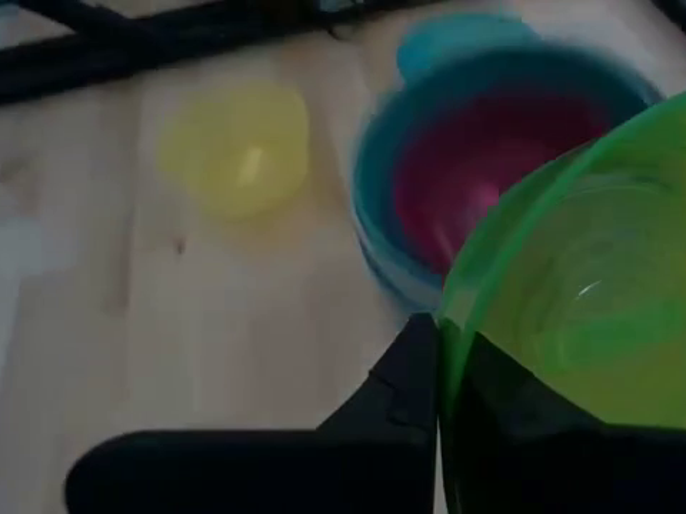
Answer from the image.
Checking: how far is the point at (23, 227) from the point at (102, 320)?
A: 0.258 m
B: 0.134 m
B

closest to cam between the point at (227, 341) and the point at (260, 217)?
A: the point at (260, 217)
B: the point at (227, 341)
B

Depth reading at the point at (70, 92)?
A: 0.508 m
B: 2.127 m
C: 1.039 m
A

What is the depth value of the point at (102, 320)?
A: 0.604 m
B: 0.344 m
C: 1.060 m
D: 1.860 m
B

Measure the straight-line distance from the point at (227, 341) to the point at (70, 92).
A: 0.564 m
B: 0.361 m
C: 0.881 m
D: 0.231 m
B

